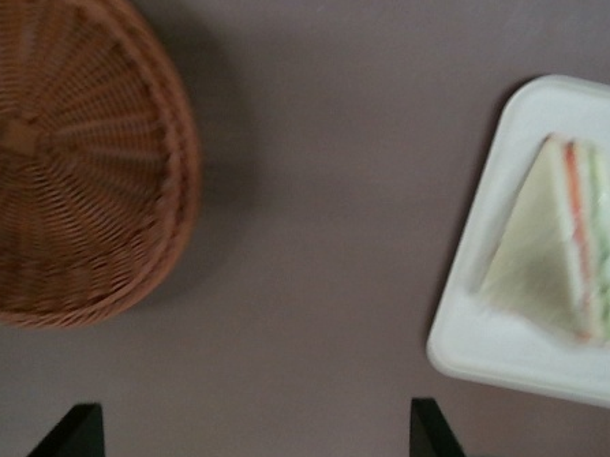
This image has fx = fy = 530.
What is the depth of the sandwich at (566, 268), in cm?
44.8
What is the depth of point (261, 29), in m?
0.385
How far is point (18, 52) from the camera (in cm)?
38.6
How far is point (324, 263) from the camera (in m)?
0.452
